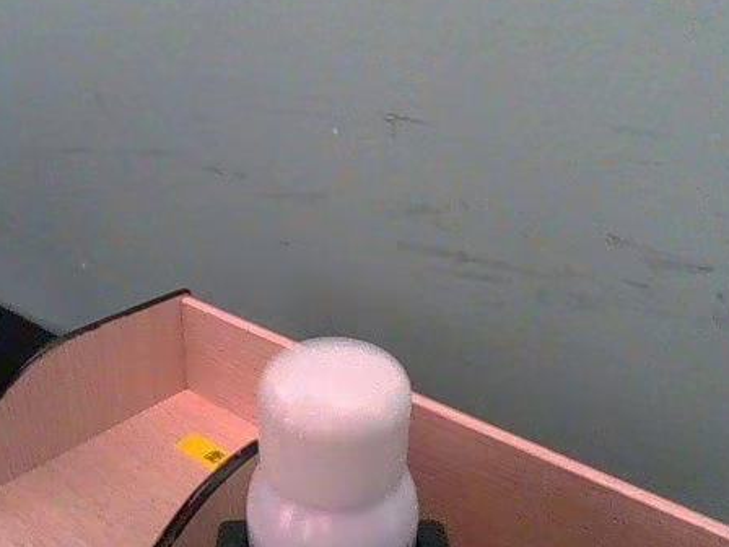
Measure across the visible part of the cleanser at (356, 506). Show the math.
Real size: about 3.9 cm
Edges: (246, 508), (417, 506)
Size in pixels = sqrt((417 - 246)^2 + (508 - 506)^2) = 171 px
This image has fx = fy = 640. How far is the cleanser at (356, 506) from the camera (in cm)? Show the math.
Depth = focal length * real size / size in pixels = 640 * 3.9 / 171 = 14.6 cm
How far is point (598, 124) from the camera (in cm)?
24.7
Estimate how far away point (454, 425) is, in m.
0.23
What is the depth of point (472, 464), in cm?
23.4
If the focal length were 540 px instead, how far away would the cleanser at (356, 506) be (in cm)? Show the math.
Depth = focal length * real size / size in pixels = 540 * 3.9 / 171 = 12.3 cm
